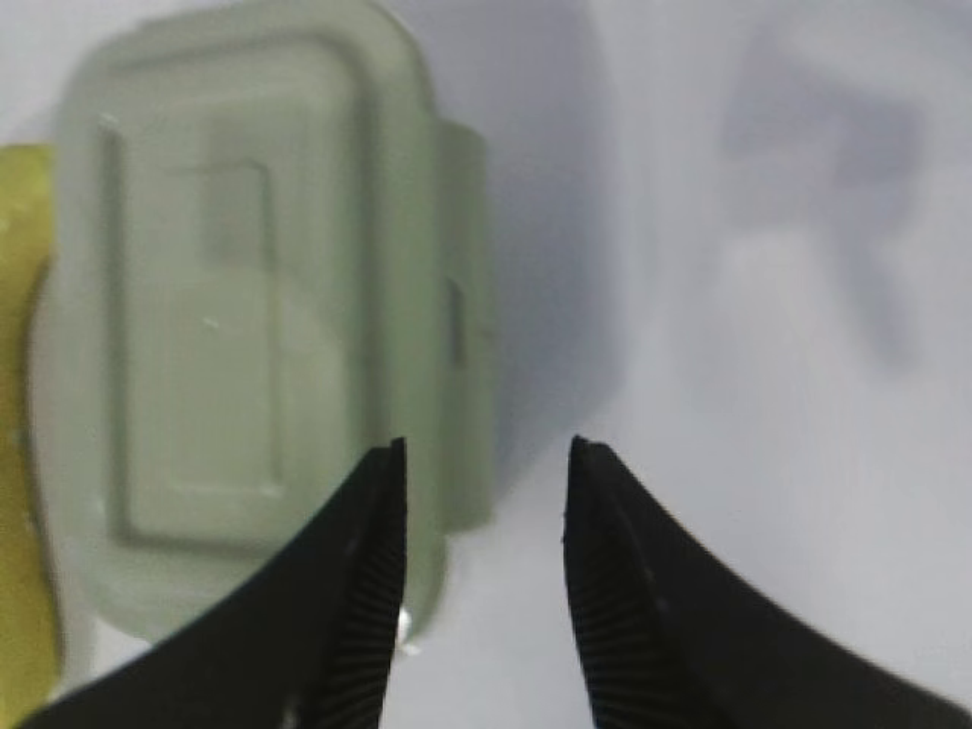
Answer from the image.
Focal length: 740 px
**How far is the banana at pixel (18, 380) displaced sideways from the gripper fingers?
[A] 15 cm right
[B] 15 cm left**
[B] 15 cm left

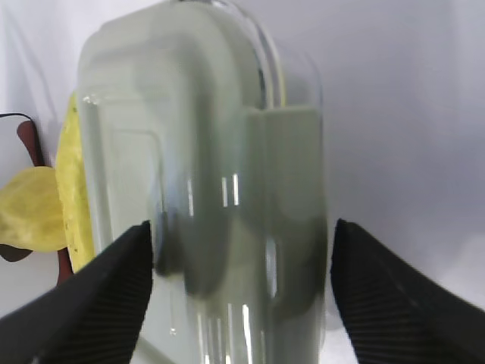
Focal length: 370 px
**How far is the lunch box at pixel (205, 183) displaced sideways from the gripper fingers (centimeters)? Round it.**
1 cm left.

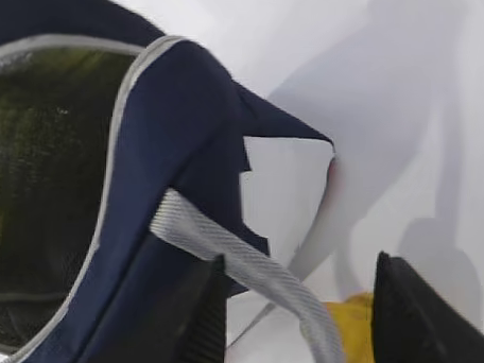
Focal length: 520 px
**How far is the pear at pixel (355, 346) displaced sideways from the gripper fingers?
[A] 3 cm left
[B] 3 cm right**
[B] 3 cm right

